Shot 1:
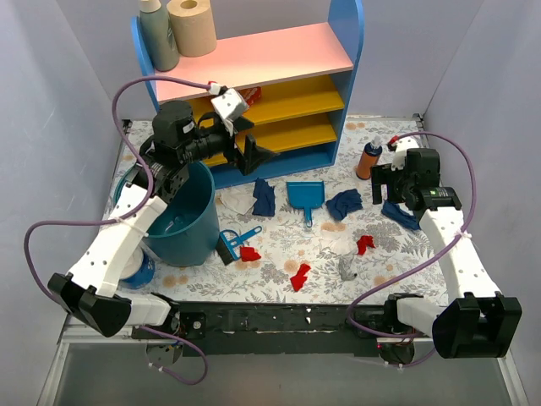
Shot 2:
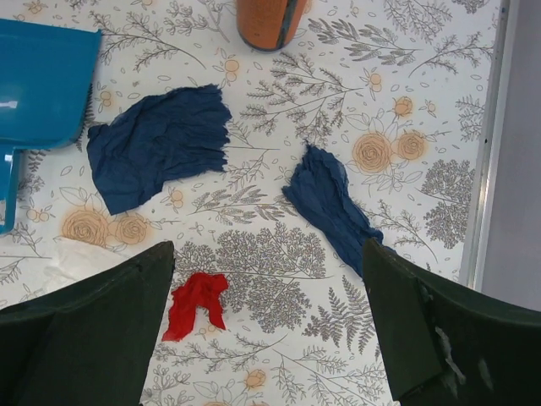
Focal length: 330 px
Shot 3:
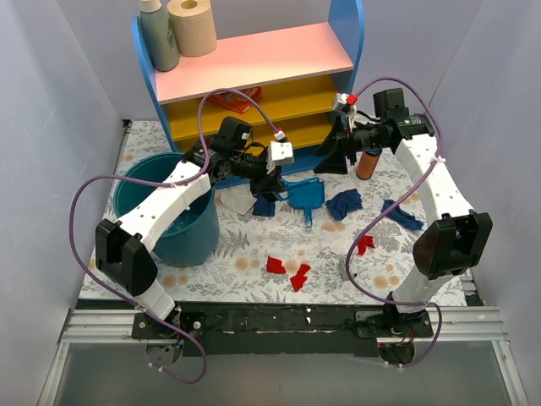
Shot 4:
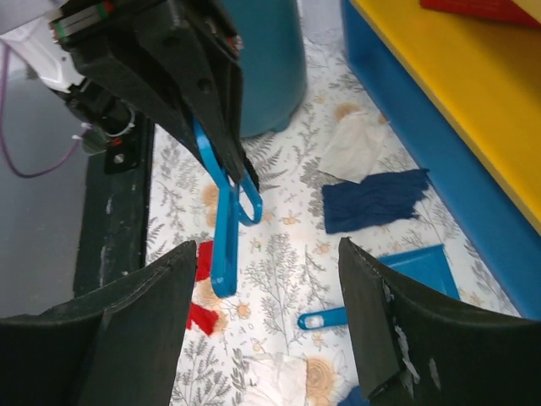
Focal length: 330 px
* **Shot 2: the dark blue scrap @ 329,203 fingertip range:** 16.9 cm
